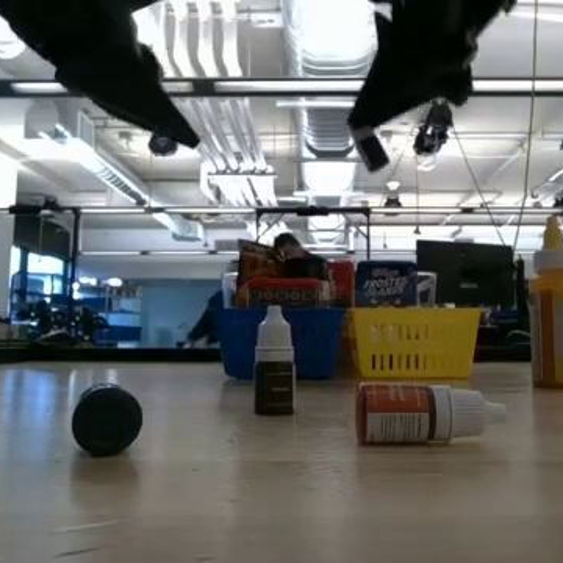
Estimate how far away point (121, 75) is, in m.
0.33
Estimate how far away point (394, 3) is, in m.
0.41
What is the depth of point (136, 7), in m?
0.38
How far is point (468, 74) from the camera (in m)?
0.42
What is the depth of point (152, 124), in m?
0.39
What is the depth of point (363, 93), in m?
0.38
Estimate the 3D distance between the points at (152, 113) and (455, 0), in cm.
20.3
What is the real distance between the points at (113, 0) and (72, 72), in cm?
8.6
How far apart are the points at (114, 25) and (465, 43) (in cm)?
23.7
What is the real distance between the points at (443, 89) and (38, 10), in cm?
27.9
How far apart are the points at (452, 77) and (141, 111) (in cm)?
27.5
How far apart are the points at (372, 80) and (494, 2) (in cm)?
9.8
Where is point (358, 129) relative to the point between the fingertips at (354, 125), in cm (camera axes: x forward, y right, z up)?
0.4, 0.4, -0.1
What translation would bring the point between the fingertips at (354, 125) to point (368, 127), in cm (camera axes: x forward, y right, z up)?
0.1, 1.1, -0.1
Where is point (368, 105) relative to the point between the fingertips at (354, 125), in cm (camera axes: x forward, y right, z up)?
-1.8, 0.9, 1.0
